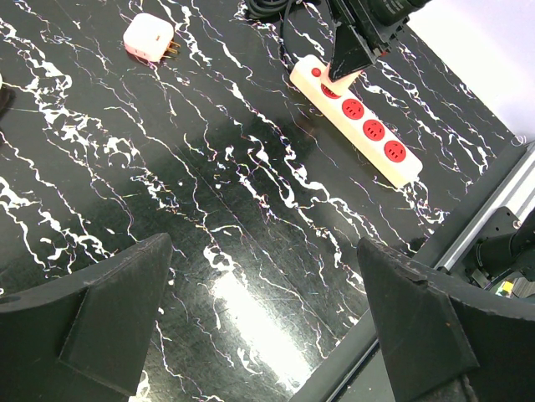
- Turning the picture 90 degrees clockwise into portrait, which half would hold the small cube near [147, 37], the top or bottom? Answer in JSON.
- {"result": "top"}
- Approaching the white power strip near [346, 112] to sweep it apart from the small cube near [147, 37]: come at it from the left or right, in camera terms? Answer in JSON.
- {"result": "left"}
